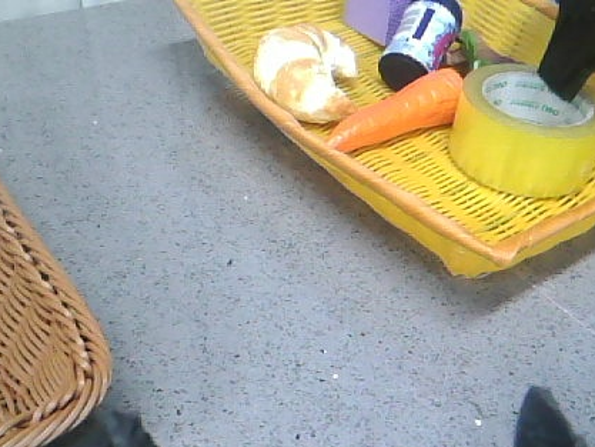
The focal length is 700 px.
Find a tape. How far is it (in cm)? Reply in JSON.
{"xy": [532, 129], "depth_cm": 47.1}
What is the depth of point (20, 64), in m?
0.587
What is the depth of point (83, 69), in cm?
59.2
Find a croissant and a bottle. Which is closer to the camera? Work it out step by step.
Croissant: pixel (303, 73), depth ≈ 51.5 cm
Bottle: pixel (415, 24), depth ≈ 56.9 cm
Depths: 51.5 < 56.9
Answer: croissant
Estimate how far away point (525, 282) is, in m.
0.451
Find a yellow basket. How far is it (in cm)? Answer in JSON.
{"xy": [467, 243], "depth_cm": 38.6}
